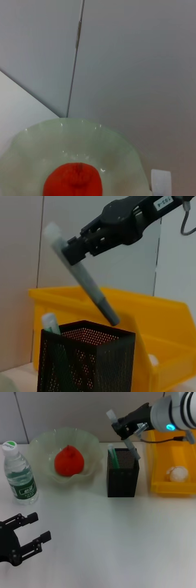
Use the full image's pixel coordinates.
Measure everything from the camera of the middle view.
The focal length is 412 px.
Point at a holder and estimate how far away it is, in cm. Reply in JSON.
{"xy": [85, 383], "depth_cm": 38.9}
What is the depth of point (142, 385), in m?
0.483
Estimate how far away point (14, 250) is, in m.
0.579
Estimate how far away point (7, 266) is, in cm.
57.3
